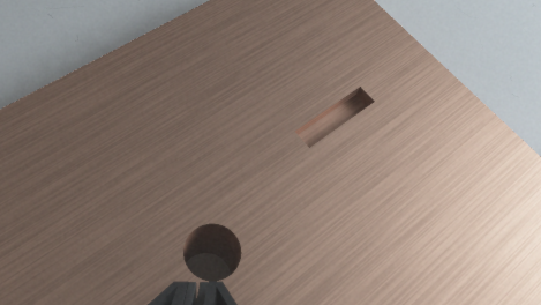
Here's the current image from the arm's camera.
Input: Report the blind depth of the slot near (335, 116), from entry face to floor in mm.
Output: 5 mm
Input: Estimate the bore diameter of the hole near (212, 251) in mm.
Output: 16 mm
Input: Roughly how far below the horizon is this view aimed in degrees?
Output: 62°
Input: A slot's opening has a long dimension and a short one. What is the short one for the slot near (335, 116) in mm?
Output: 7 mm
